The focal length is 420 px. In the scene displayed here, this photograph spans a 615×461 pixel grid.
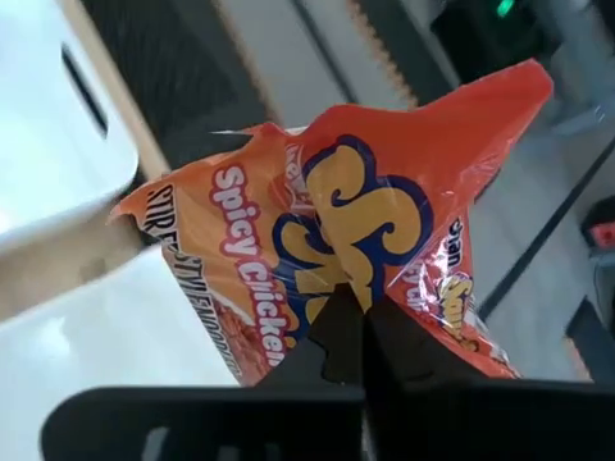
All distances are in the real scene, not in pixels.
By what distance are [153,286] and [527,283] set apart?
6.801 feet

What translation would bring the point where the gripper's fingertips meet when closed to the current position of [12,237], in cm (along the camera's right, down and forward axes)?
(-16.0, -1.6, 10.0)

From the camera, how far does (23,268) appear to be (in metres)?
0.264

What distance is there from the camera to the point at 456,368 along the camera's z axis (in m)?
0.063

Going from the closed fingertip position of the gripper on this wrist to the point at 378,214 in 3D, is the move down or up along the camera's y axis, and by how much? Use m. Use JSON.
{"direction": "up", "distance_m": 0.023}

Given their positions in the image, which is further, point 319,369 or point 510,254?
point 510,254

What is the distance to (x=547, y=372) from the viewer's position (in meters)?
1.886

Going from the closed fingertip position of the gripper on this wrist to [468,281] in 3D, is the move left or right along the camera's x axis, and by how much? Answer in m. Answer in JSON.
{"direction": "right", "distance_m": 0.031}

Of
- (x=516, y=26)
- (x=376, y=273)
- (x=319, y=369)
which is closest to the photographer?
(x=319, y=369)

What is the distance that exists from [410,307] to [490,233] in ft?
6.599

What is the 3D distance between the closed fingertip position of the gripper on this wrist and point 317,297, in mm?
10

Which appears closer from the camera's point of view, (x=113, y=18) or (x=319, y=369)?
(x=319, y=369)

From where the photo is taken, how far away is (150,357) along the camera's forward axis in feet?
0.898

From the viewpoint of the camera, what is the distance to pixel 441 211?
9.2 centimetres

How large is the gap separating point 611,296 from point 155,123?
9.174ft

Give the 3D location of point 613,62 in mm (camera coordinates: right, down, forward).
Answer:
(1239, -683, 1654)

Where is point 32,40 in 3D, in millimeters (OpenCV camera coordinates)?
(-171, -118, 258)

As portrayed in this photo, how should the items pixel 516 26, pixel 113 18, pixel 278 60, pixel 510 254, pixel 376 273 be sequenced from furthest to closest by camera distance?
pixel 510 254 → pixel 516 26 → pixel 278 60 → pixel 113 18 → pixel 376 273

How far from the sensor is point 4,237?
202mm

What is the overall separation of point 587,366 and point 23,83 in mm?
2527

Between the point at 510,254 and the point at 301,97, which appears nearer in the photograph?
the point at 301,97

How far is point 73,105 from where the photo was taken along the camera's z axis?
0.273m

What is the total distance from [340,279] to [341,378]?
0.048 m

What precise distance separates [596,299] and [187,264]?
2808 millimetres

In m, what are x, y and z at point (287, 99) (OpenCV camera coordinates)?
(-0.070, -0.468, 1.486)

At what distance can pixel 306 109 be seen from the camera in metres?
1.527

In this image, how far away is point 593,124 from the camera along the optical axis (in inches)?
71.47
